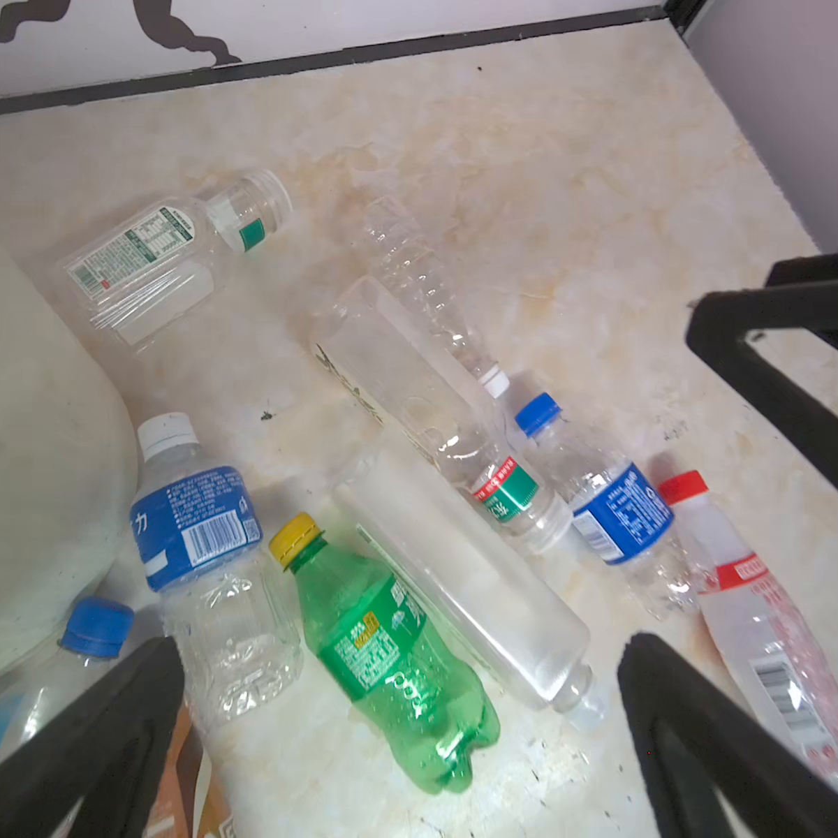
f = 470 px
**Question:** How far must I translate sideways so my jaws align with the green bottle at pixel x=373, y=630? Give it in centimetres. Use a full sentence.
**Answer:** Measured sideways from the fingers, the position of the green bottle at pixel x=373, y=630 is 1.1 centimeters to the left.

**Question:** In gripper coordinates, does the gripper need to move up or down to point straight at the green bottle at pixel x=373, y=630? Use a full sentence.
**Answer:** In the gripper frame, pointing straight at the green bottle at pixel x=373, y=630 requires the gripper to move down.

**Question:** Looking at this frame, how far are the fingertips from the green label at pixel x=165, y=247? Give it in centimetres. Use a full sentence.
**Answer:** Measured at the fingertips, my distance to the green label at pixel x=165, y=247 is 29.0 centimeters.

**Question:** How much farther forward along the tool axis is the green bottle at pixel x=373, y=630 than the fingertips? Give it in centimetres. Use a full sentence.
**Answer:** The forward offset of the green bottle at pixel x=373, y=630 from the gripper's fingertips along the gripper's axis is 11.2 centimeters.

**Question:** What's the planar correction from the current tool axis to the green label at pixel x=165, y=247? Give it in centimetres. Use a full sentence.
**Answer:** Aligning the claw with the green label at pixel x=165, y=247 in gripper coordinates takes 14.5 centimeters to the left and 3.5 centimeters up.

